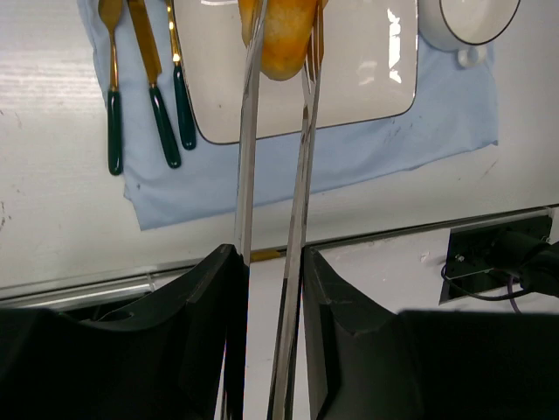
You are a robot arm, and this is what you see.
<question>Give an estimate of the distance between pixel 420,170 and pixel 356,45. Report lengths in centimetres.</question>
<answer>18.5 centimeters.</answer>
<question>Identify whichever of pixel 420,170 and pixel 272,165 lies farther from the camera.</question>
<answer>Pixel 420,170.</answer>
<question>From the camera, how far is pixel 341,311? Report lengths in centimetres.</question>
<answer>7.7 centimeters.</answer>
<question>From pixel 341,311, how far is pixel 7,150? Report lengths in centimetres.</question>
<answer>36.9 centimeters.</answer>
